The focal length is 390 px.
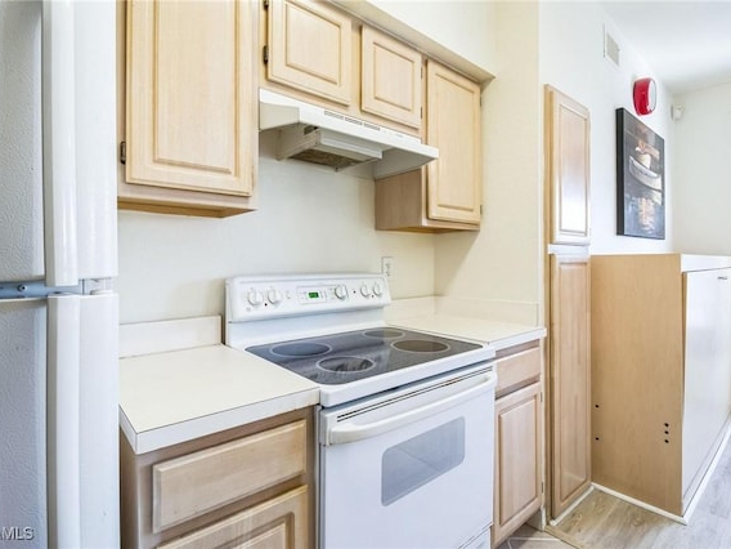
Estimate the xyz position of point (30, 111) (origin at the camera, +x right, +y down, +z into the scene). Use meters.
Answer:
(-0.41, -0.20, 0.46)

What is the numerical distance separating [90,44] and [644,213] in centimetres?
328

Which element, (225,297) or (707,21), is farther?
(707,21)

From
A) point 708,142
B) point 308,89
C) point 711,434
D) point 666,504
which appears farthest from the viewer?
point 708,142

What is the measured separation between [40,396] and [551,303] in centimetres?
182

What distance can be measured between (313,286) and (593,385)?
1.65m

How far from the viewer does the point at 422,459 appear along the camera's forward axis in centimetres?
115

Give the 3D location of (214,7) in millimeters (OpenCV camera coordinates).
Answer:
(-421, -742, 1061)

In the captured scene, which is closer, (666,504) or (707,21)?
(666,504)

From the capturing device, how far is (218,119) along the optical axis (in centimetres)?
108

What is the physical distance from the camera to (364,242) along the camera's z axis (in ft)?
6.04

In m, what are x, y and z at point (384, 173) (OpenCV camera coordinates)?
(0.08, -0.46, 1.76)

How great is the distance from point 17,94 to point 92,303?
26 cm

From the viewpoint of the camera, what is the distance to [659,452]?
1.88 m

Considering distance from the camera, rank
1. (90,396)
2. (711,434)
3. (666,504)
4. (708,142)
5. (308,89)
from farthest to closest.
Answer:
1. (708,142)
2. (711,434)
3. (666,504)
4. (308,89)
5. (90,396)

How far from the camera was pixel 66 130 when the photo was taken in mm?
455

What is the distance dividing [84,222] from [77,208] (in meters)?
0.02

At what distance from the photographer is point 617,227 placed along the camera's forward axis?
8.13ft

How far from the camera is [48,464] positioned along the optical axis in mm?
459

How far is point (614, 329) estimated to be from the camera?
2.04 m

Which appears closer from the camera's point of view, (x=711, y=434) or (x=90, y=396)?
(x=90, y=396)

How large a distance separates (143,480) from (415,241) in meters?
1.63

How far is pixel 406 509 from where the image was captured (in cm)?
108
